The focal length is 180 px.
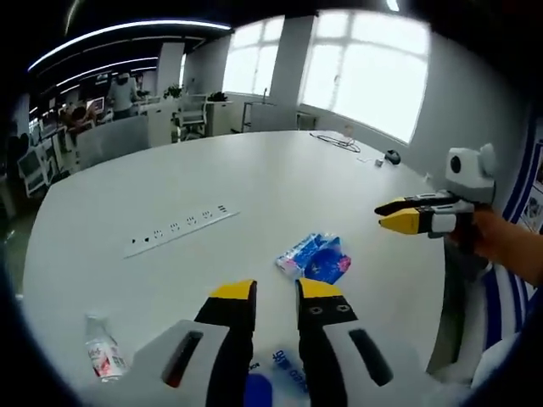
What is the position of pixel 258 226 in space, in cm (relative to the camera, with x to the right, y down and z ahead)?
(-4.0, 5.5, 39.7)

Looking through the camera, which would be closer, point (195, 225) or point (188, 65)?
point (195, 225)

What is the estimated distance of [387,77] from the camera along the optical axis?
146.2 cm

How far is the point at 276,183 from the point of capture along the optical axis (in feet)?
1.877

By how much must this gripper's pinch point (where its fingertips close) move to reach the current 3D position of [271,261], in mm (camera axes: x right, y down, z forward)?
(-5, 62, 200)

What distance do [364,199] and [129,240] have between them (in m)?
0.713

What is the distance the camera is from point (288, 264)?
0.308 m

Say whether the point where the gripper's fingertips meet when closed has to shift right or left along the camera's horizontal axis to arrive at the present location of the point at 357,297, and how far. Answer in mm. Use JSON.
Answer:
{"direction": "right", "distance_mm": 157}

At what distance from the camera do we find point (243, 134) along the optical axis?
100.6 centimetres

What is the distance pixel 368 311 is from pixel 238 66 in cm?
441.3

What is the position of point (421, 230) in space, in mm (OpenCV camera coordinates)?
(163, 31, 150)

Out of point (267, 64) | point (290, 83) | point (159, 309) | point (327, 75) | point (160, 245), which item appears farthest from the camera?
point (267, 64)

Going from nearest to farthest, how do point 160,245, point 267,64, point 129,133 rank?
point 160,245
point 129,133
point 267,64

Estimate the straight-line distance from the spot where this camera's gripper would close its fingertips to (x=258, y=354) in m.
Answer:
0.171

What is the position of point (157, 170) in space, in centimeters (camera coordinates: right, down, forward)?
(-41.5, -10.9, 51.9)

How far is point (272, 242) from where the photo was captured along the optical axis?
366mm

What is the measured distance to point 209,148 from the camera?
2.430ft

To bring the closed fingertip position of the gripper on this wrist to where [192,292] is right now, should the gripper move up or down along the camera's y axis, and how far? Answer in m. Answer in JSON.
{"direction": "down", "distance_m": 0.095}

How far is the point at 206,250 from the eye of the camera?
0.316m

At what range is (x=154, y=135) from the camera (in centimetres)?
217.8

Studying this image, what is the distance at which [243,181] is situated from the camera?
548 mm

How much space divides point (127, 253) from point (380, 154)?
5.807 feet

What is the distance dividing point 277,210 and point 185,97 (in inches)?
116.87

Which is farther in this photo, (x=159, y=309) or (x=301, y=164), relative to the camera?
(x=301, y=164)

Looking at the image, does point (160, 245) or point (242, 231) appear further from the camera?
point (242, 231)

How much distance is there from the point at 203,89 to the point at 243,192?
211.38 inches

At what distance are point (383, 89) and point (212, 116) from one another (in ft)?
8.918
